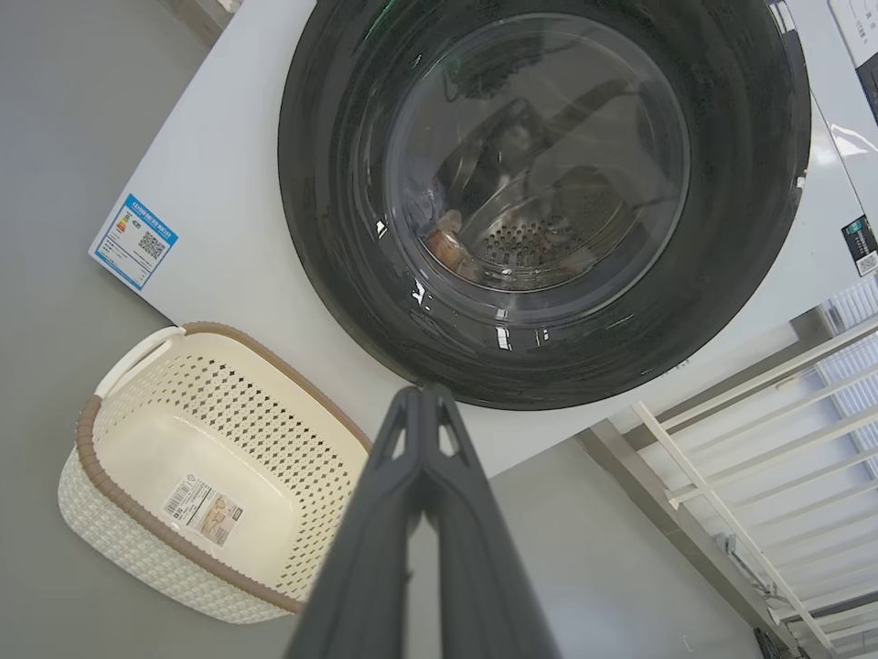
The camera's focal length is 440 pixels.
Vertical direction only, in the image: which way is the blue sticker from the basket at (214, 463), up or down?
up
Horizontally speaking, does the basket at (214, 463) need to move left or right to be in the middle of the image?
right
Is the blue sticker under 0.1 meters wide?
yep
